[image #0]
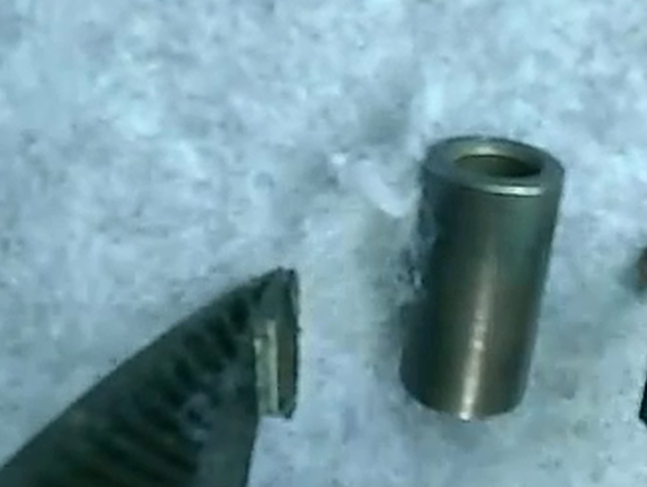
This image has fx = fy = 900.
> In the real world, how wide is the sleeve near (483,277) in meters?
0.017m
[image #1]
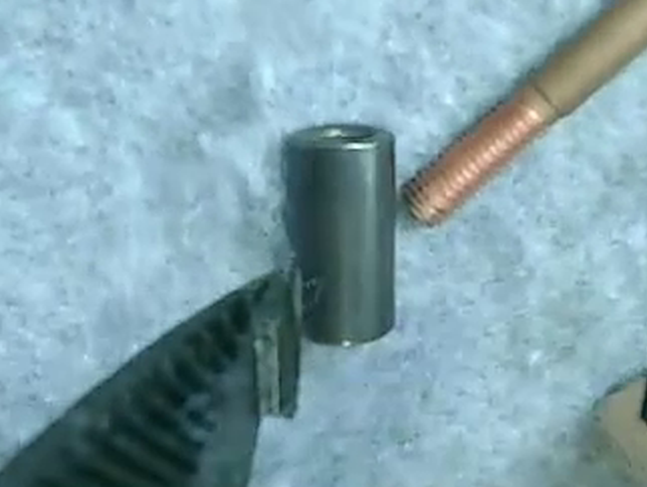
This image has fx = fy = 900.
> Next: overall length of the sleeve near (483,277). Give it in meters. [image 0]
0.037m
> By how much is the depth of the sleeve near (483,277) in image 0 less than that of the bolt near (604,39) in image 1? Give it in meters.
0.039m
